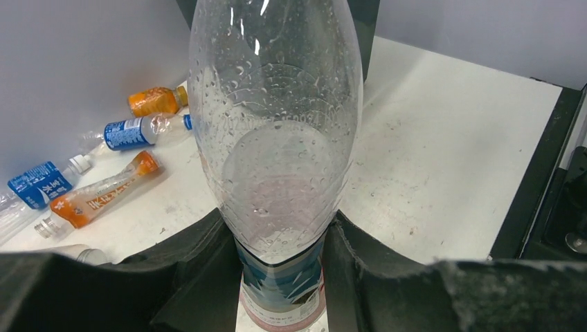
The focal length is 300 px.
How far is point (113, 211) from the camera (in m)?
0.52
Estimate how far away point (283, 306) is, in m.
0.11
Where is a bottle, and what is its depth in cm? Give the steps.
Position in the image: (160, 99)
Edge pixels: (156, 87), (159, 112)
Size in the image = √((159 − 156)² + (112 − 87)²) = 25 px
True size ≈ 5.2 cm
Distance = focal length × true size / size in the image = 300 × 5.2 / 25 = 62.4 cm
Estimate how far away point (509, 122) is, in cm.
53.0
